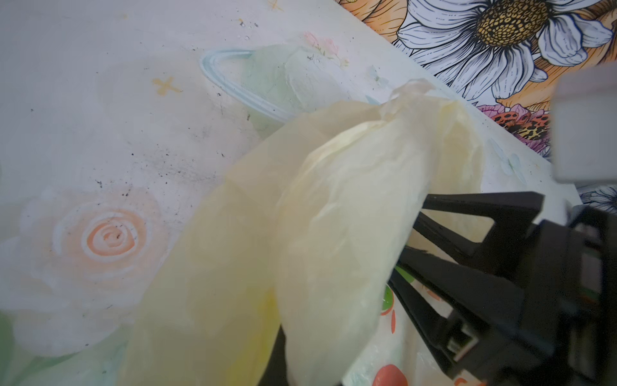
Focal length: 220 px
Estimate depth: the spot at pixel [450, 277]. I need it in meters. 0.10 m
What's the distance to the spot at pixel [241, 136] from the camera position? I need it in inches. 9 in
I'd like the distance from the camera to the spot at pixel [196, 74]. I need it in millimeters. 224 mm
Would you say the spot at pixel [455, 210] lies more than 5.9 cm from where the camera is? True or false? true
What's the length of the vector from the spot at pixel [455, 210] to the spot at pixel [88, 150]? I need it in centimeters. 26 cm
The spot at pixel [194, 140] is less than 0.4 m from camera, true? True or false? true
